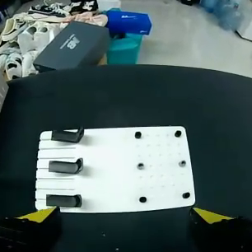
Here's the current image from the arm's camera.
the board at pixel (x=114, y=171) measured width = 16.0 cm
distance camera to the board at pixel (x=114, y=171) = 31.1 cm
